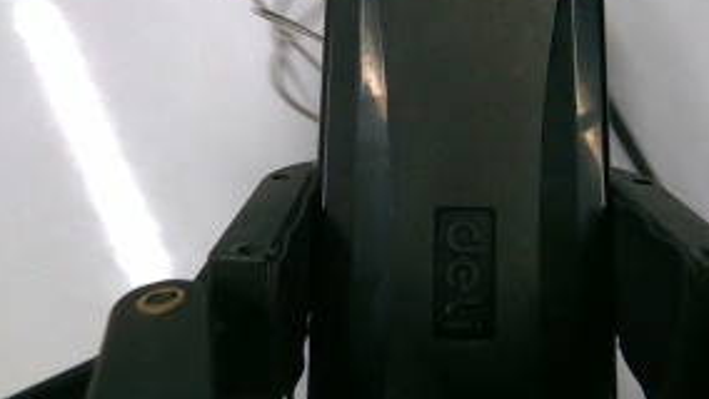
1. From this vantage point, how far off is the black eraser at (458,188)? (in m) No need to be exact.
0.08 meters
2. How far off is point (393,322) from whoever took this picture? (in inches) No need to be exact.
3 inches
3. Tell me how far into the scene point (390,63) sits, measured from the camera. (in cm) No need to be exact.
8 centimeters
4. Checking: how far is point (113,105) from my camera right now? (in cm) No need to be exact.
12 centimeters
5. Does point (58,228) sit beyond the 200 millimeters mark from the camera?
no
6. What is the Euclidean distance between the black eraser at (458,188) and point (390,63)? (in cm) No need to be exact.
2 centimeters
